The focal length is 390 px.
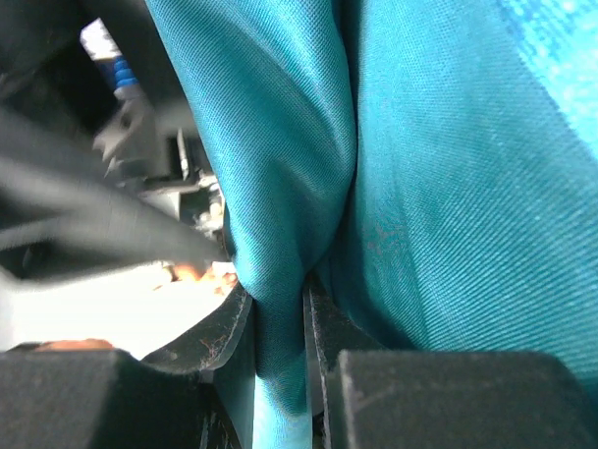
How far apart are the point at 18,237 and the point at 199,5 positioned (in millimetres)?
96

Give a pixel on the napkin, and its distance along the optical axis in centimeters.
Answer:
(424, 187), 9.0 centimeters

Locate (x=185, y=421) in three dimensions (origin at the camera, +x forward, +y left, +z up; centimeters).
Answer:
(3.7, 1.1, -1.9)

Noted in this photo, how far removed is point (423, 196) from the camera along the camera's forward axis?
3.58 inches

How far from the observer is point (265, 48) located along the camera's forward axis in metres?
0.105

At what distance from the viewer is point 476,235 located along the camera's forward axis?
76 millimetres

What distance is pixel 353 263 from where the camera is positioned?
129 mm

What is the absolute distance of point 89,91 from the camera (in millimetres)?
170

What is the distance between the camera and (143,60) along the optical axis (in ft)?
0.522

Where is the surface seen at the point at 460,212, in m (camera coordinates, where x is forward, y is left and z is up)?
(0.080, -0.034, 0.002)

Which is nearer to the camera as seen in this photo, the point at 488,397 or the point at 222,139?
the point at 488,397

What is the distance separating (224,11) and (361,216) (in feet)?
0.227

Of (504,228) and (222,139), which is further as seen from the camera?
(222,139)

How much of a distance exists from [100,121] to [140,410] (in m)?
0.175

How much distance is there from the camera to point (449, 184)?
0.270 ft

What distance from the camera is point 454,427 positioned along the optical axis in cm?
3.0

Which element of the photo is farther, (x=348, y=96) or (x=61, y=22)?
(x=61, y=22)
